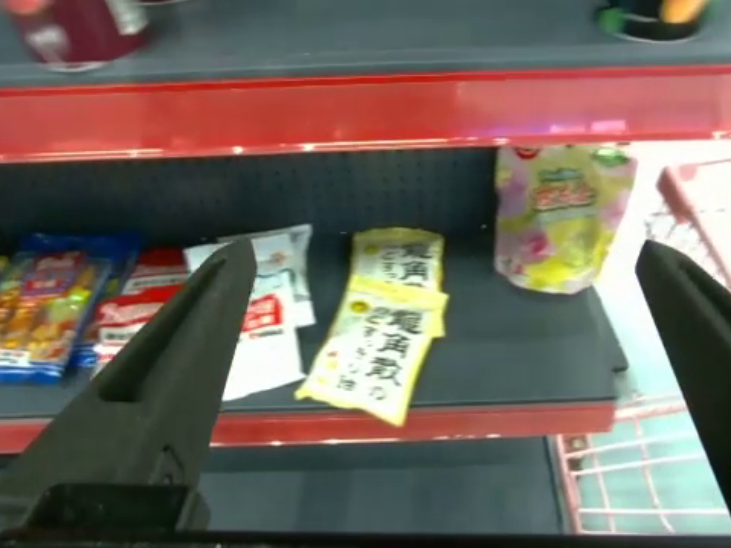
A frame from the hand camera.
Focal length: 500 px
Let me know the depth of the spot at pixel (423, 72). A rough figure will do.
28 centimeters.
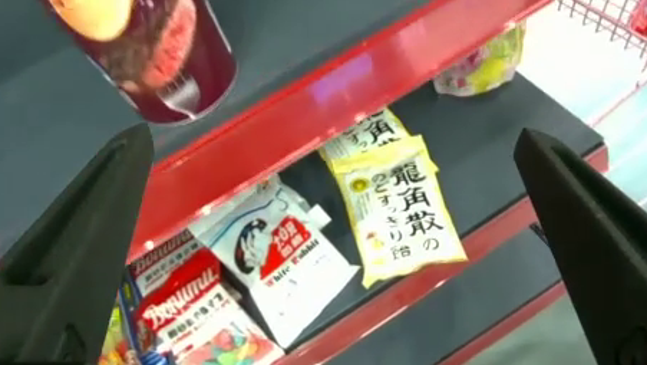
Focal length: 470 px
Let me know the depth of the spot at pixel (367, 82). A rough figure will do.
28 centimeters.
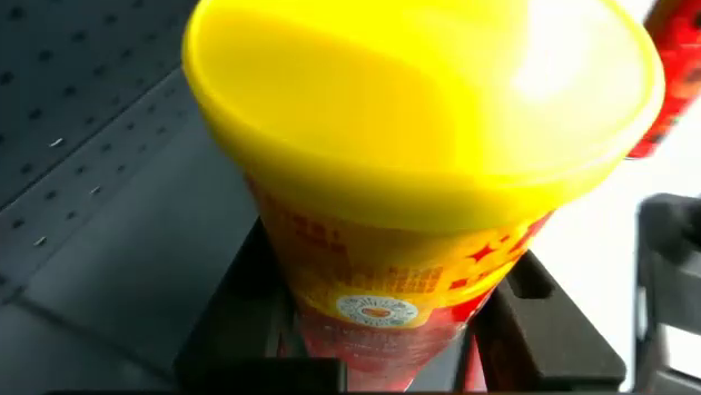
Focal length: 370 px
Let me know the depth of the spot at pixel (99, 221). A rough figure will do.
29 centimeters.
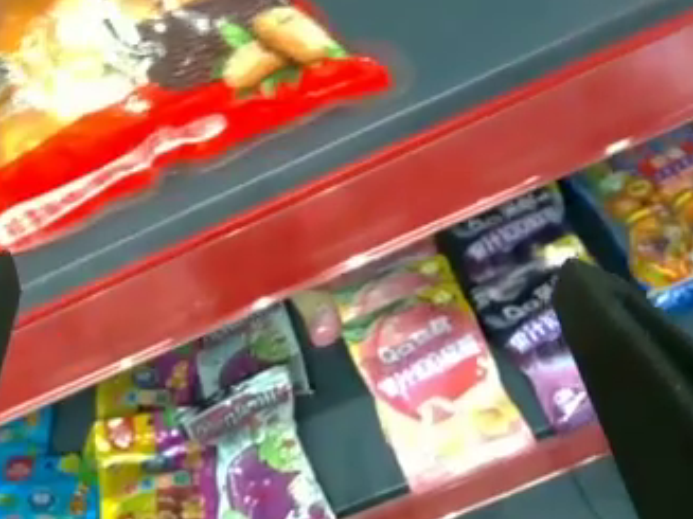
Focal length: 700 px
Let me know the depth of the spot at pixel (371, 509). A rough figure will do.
59 centimeters.
